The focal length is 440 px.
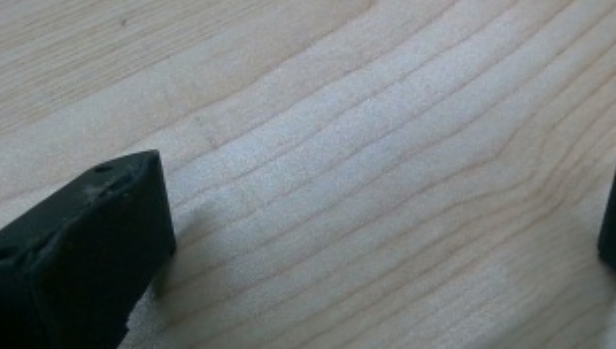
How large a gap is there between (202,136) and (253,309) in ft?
0.140

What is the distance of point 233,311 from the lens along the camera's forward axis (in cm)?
9.1

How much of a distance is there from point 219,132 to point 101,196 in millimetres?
40

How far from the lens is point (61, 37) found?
0.403 ft

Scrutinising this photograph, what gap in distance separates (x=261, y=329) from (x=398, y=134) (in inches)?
2.10

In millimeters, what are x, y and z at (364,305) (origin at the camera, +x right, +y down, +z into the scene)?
(12, 27, 89)

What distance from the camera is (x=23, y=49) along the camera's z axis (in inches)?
4.81

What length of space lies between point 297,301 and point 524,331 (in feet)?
0.152

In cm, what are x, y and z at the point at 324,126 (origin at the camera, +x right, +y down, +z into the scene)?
(0.4, -1.2, 10.6)

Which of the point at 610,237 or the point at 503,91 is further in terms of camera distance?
the point at 503,91

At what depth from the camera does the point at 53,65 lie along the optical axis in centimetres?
11.9

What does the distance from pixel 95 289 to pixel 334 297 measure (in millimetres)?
44

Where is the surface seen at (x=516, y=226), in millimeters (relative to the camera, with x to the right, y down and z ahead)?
(46, 12, 92)

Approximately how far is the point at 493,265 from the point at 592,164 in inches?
1.39

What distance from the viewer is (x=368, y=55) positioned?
113mm

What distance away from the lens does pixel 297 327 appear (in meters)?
0.089

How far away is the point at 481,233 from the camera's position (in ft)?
0.303

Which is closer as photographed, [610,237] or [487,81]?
[610,237]

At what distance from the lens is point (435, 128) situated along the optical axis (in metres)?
0.103

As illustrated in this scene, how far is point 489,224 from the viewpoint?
0.093 meters

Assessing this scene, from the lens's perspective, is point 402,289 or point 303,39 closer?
point 402,289
